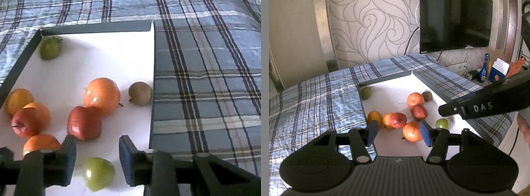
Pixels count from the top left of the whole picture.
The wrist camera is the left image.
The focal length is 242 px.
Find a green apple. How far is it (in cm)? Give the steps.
Pixel: (99, 173)
Edges: (84, 174), (115, 174)
Apparent span = 115 - 84 = 31 px
Actual span ≈ 2.5 cm
Depth = focal length · actual span / apparent span = 242 · 2.5 / 31 = 19.5 cm
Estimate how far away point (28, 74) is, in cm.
31.6
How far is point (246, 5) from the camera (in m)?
0.400
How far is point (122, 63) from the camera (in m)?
0.311
